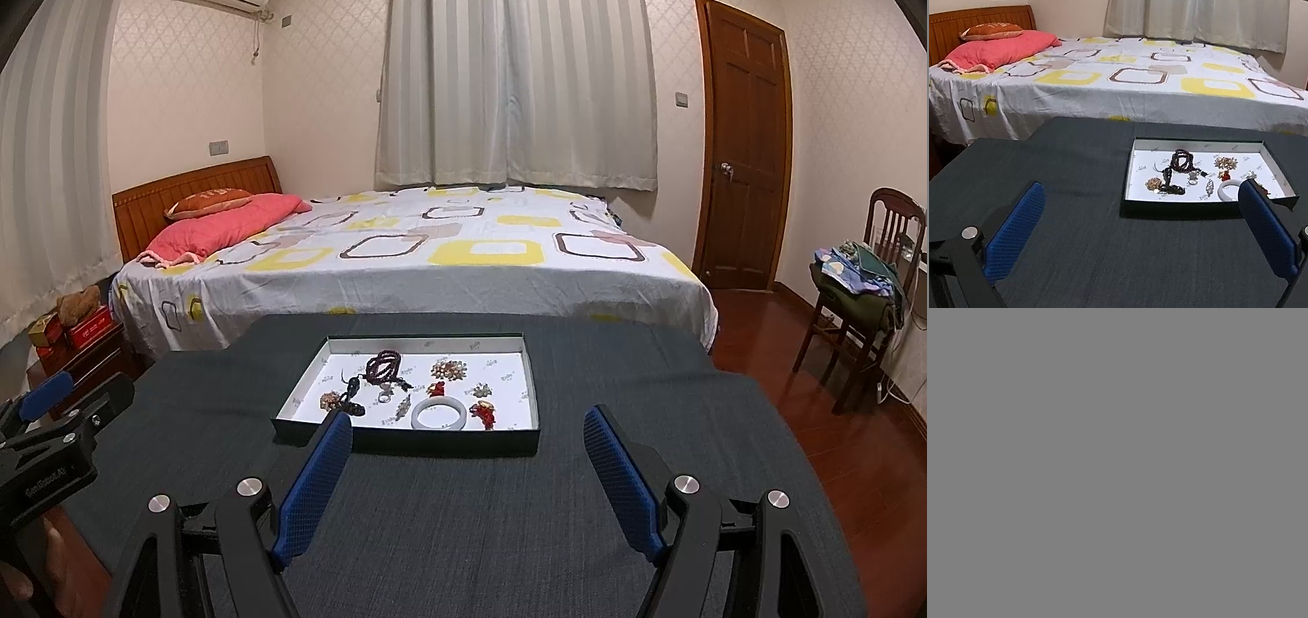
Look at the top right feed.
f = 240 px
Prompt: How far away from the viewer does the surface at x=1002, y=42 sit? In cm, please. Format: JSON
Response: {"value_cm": 118.8}

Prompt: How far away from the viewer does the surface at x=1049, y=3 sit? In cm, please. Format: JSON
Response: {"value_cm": 188.7}

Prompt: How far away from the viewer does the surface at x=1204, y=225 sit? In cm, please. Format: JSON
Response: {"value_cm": 36.0}

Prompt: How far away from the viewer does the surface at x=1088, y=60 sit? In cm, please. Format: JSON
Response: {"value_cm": 112.7}

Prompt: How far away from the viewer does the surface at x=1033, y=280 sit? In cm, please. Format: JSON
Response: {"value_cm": 28.1}

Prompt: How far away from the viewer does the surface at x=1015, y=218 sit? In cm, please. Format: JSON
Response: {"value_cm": 9.0}

